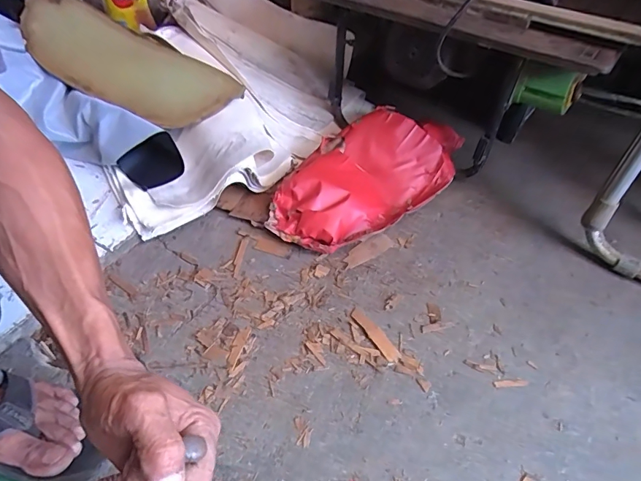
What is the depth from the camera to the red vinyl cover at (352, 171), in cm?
69.6
